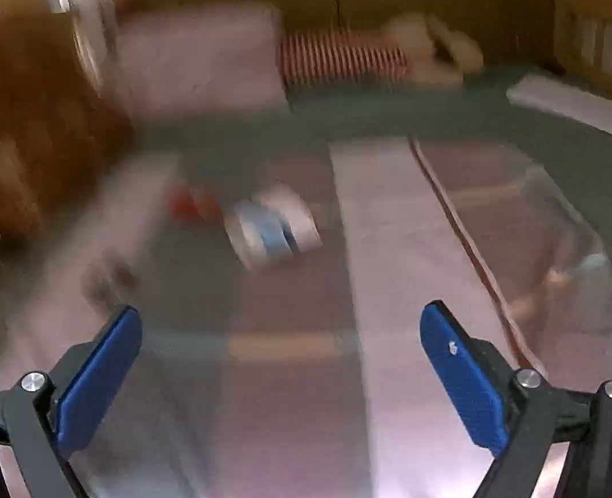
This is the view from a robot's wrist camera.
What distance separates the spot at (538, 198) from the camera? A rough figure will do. Approx. 18 inches.
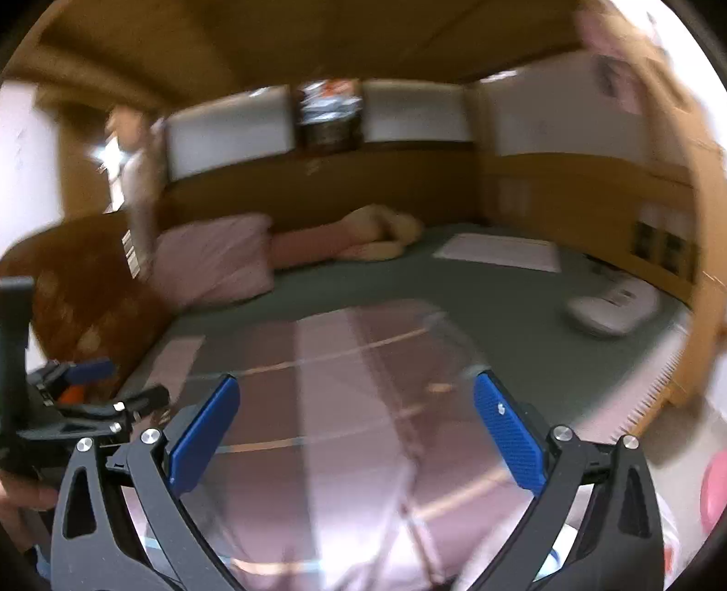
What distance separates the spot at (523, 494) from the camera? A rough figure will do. Approx. 10 inches.
